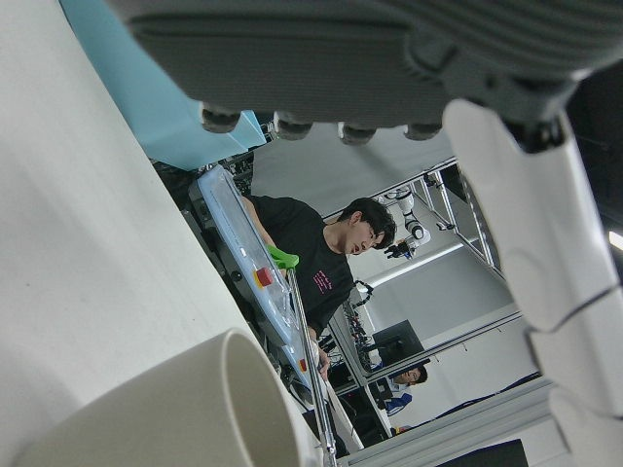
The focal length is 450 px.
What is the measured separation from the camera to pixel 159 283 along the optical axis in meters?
0.329

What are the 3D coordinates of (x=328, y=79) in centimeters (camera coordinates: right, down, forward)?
(0.3, -2.8, 8.2)

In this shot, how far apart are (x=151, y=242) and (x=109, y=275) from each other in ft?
0.286

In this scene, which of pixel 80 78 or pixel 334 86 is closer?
pixel 334 86

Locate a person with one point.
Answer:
(311, 253)

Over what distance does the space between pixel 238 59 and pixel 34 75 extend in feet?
0.934

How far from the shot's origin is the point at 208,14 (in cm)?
7.1

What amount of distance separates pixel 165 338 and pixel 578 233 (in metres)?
0.278

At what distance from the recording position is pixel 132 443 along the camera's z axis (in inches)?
5.47

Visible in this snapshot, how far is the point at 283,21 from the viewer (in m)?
0.072

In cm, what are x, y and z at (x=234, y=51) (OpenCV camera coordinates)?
(-1.3, -3.1, 7.6)

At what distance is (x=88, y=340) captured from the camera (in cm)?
21.8

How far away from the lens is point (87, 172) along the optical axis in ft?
0.985

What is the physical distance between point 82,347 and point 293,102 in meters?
0.181

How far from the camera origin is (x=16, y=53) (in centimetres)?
28.3

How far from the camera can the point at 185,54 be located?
78 millimetres

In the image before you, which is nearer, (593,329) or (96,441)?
(593,329)

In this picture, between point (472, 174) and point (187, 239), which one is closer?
point (472, 174)
